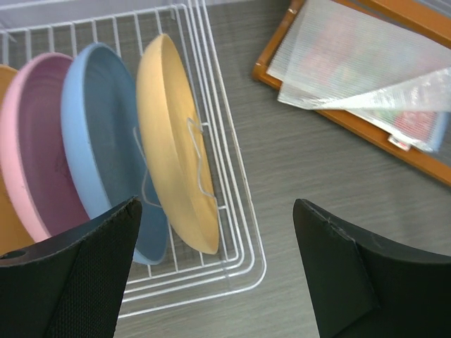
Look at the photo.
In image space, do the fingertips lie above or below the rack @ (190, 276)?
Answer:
above
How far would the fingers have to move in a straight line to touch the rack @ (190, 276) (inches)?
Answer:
8.7 inches
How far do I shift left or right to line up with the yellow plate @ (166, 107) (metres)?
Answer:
left: 0.032 metres
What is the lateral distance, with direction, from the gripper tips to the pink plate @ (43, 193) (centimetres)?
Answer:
left: 11.8 centimetres
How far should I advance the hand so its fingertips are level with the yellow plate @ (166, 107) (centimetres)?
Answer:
5.6 centimetres
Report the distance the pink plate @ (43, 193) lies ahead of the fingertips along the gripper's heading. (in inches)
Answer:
1.0 inches
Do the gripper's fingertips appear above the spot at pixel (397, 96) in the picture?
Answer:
no
